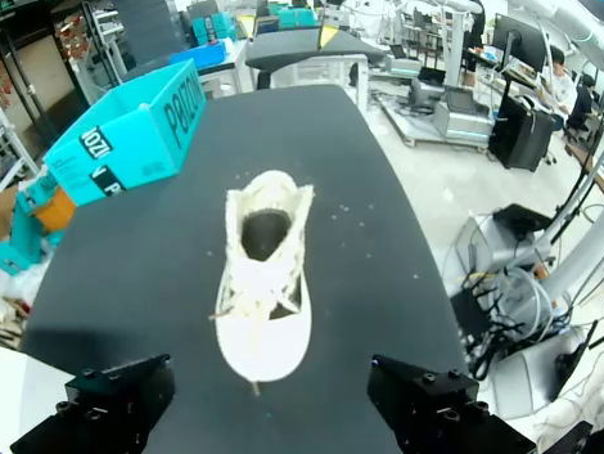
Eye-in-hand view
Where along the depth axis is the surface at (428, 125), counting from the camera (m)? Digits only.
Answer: 1.85
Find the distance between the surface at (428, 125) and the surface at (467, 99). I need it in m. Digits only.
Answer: 0.40
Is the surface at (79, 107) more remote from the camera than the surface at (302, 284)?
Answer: Yes
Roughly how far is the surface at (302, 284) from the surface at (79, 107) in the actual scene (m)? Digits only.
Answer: 4.11
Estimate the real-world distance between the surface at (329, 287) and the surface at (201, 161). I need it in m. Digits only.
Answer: 0.37
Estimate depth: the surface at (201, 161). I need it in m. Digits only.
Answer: 0.51
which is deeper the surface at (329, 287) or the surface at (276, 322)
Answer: surface at (329, 287)
